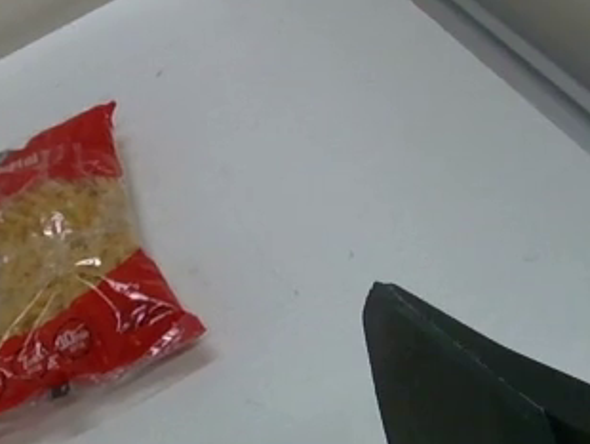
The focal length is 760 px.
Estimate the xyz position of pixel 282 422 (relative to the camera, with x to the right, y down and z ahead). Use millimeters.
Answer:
(-7, 99, 378)

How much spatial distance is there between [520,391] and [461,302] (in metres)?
0.310

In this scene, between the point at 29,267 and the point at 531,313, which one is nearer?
the point at 531,313

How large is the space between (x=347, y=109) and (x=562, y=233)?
16.1 cm

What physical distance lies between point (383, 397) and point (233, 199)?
344mm

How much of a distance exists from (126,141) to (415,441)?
449 millimetres

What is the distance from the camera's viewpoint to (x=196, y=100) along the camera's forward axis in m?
0.550

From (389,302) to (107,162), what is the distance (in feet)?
1.204

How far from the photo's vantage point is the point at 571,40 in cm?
51.0

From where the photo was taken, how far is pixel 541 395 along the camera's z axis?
0.308 ft

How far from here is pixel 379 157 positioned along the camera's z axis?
18.58 inches

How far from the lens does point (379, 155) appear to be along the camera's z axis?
47.3cm

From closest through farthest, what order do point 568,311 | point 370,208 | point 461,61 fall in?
1. point 568,311
2. point 370,208
3. point 461,61

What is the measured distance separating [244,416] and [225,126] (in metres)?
0.217

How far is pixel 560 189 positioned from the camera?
428 millimetres

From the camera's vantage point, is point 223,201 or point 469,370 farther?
point 223,201

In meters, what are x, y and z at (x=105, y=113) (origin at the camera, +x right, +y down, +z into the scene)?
(-0.131, -0.075, 0.508)

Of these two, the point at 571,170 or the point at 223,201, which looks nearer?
the point at 571,170

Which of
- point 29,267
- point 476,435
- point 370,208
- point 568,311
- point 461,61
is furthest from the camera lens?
point 461,61

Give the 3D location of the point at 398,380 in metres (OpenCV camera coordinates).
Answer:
(0.017, 0.027, 0.132)

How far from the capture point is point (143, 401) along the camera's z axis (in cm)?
40.2

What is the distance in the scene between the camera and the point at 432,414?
0.382 ft

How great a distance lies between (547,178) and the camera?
43.4cm
